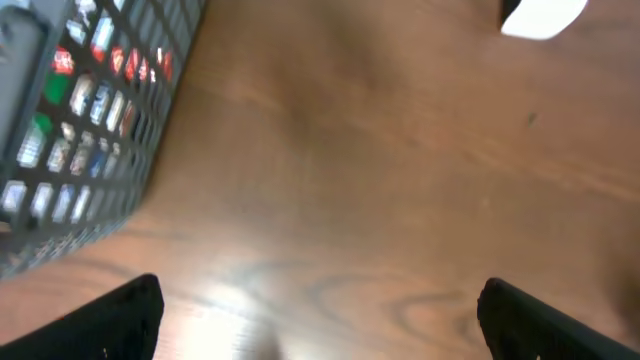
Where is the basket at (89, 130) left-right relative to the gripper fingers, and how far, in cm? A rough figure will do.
Around 15 cm to the left.
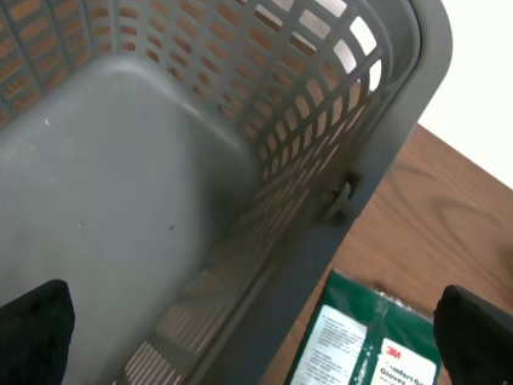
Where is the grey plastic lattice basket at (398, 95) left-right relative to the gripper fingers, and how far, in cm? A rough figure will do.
Around 7 cm to the right.
